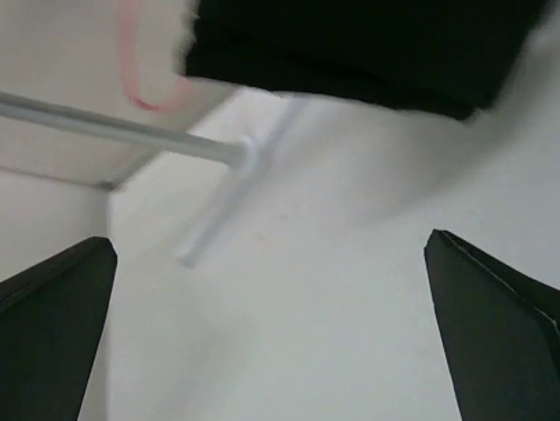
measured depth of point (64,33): 0.635 meters
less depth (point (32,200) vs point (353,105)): Point (353,105)
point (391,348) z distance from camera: 0.481 meters
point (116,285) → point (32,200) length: 0.233 meters
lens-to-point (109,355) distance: 0.883 meters
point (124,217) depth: 0.942 meters
